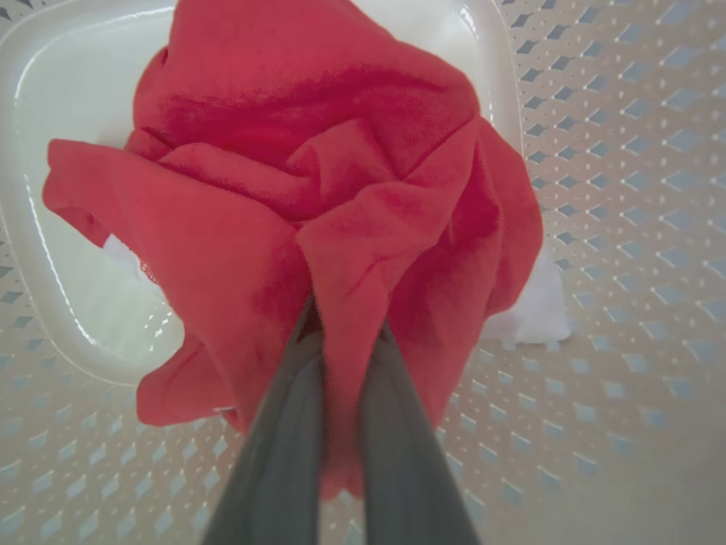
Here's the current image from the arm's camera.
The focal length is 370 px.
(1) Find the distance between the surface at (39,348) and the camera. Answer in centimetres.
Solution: 17
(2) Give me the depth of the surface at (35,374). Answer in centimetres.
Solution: 17
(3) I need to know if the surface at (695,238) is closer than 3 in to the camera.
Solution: No
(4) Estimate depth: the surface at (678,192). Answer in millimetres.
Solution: 136
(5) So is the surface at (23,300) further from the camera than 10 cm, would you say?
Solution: Yes
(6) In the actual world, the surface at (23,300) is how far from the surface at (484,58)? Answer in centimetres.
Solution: 27
